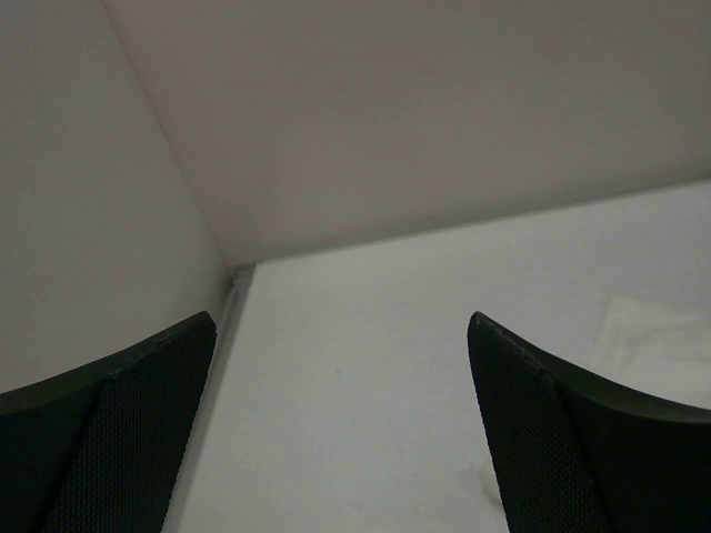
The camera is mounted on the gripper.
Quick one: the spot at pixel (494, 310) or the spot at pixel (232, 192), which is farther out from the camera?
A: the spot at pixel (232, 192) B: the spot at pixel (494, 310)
A: the spot at pixel (232, 192)
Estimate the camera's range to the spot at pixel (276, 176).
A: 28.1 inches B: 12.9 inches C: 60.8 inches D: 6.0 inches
A: 28.1 inches
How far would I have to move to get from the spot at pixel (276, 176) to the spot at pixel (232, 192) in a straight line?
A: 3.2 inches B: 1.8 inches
A: 3.2 inches
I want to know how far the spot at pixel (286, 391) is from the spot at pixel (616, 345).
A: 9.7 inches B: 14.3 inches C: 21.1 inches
B: 14.3 inches
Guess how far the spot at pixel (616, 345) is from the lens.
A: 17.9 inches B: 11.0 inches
A: 17.9 inches
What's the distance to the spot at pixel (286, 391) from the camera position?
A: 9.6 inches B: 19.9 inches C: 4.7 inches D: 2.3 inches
B: 19.9 inches
